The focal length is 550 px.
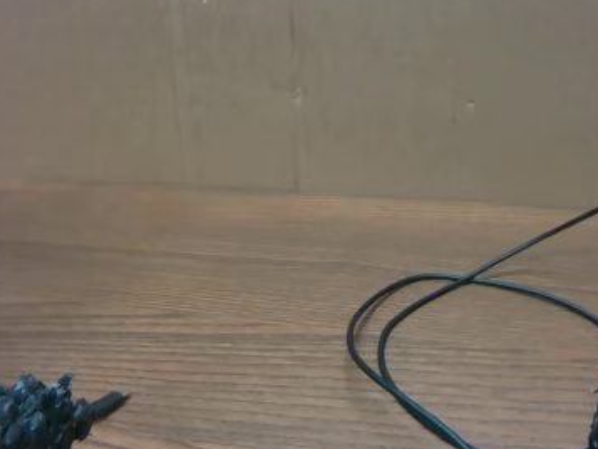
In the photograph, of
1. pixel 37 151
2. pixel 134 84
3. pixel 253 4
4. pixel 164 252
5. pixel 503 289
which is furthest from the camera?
pixel 37 151

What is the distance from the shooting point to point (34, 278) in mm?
515

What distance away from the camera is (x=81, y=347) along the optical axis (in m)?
0.419

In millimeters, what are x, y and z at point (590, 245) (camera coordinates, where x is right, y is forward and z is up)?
(285, 511, -20)

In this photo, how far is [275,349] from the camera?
0.404 meters

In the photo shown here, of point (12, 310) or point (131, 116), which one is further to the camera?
point (131, 116)

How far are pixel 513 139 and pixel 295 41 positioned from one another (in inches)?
10.28

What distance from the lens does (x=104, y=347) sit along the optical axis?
1.368 feet

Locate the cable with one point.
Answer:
(469,280)

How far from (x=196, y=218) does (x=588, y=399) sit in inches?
16.65

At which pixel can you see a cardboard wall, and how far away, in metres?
(340, 47), 0.583 metres

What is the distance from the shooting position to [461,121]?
0.581 m

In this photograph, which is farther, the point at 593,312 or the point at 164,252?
the point at 164,252

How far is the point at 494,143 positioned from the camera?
0.580 m

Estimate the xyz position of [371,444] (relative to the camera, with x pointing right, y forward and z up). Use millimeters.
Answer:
(43, 320, -129)

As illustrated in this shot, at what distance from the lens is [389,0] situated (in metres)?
0.551

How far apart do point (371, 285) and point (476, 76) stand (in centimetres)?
25.8

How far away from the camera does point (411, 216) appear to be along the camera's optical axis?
0.590m

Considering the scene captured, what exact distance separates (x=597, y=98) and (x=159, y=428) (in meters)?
0.506
